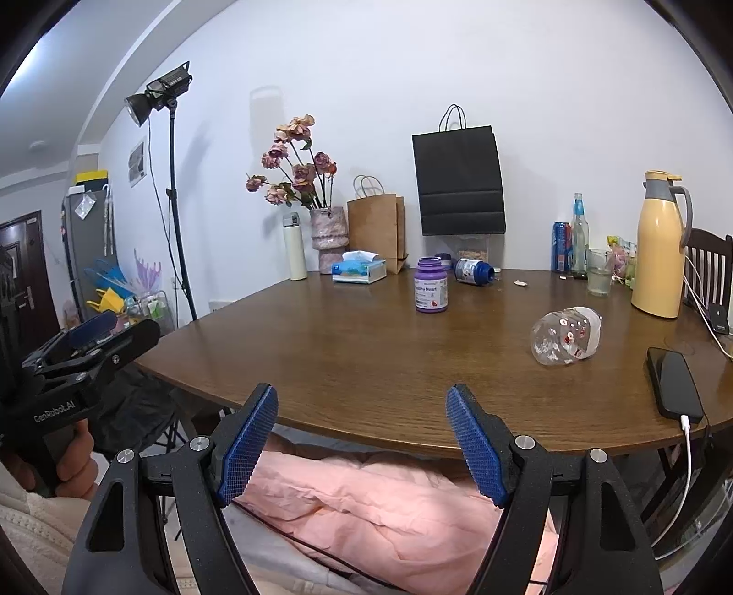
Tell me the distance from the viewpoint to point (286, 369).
About 38.2 cm.
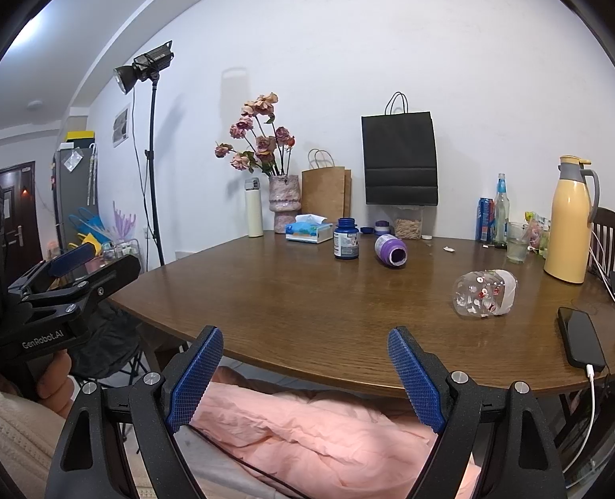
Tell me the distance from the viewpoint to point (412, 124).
About 71.3 cm.
